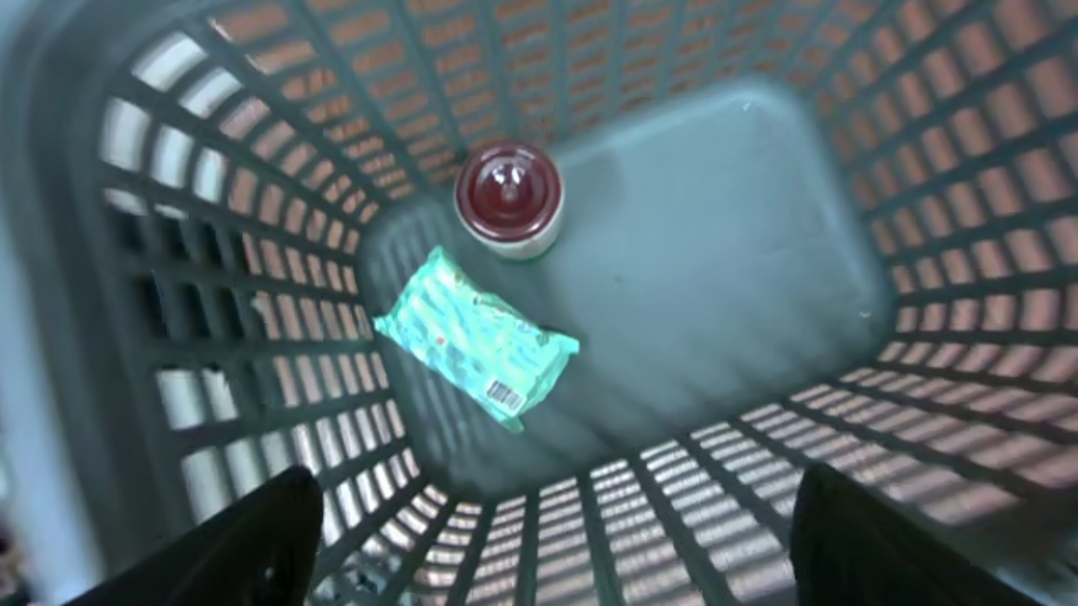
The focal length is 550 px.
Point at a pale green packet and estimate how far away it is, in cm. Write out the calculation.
Position in the image: (450, 322)
Edges: (407, 285), (549, 390)
Size in the image = sqrt((549 - 407)**2 + (390 - 285)**2) = 177 px
Physical size ~ 12.3 cm
Depth = focal length * physical size / size in the image = 550 * 12.3 / 177 = 38.2 cm
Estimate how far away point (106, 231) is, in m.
0.194
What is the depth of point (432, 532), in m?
0.330
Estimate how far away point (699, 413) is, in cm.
39.1
